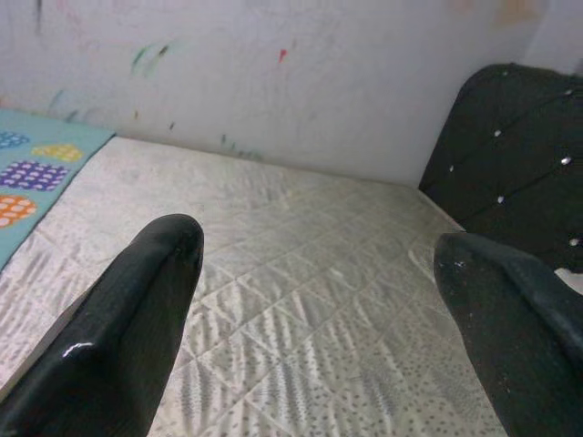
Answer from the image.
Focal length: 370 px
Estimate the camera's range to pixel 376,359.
63.7 cm
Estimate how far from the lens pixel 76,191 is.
86.1 cm
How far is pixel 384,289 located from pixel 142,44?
101.8 cm
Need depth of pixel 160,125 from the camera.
125.0 cm
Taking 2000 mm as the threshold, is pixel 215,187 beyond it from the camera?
no
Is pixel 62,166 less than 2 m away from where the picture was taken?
yes
